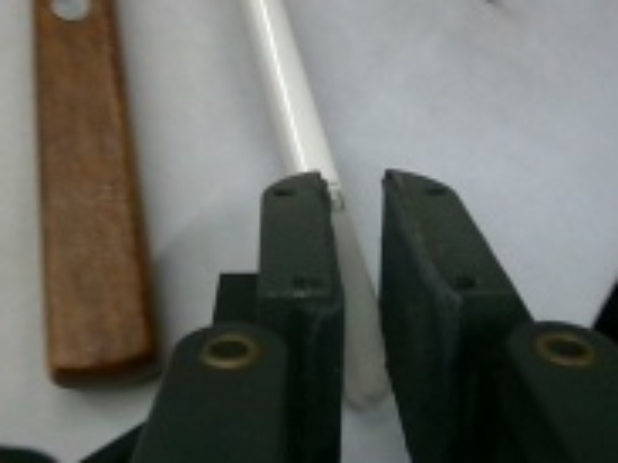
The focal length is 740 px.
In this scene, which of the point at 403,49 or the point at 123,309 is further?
the point at 403,49

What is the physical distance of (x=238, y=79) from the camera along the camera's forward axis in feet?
0.43

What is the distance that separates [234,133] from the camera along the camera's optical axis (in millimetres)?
126

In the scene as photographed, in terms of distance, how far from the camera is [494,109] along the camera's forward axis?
0.428ft

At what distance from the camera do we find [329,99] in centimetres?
12.9

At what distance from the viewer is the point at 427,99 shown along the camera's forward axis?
0.428 feet

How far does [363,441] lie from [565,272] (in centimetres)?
4.3

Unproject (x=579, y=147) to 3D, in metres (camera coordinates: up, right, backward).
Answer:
(0.015, 0.047, -0.129)

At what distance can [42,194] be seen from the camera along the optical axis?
10.9 cm

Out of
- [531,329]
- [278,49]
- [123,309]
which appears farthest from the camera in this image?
[278,49]

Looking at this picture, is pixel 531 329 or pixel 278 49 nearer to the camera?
pixel 531 329

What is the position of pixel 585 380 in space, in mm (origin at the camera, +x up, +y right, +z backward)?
(-13, 24, -65)

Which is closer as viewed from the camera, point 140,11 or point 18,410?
point 18,410

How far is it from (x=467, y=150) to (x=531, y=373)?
67 mm

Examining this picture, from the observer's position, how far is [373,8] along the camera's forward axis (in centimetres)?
13.7

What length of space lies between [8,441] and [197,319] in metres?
0.03

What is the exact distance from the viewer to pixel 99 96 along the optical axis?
11.5cm

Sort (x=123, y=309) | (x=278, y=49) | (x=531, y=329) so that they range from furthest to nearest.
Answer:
(x=278, y=49) → (x=123, y=309) → (x=531, y=329)

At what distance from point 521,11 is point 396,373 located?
3.23 inches

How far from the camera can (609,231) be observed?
0.12 meters

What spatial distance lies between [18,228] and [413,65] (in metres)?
0.07

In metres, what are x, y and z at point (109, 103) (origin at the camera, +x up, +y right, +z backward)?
(0.020, -0.032, -0.115)
